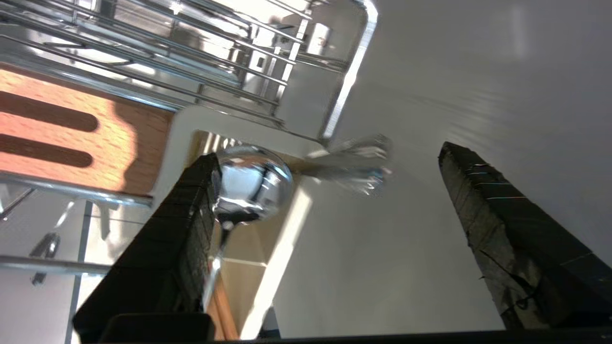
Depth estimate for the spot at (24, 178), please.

About 135 mm

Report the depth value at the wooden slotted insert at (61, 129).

About 133 mm

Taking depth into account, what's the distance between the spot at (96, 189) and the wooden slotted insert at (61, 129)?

About 30 mm

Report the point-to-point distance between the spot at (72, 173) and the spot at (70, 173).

About 1 mm

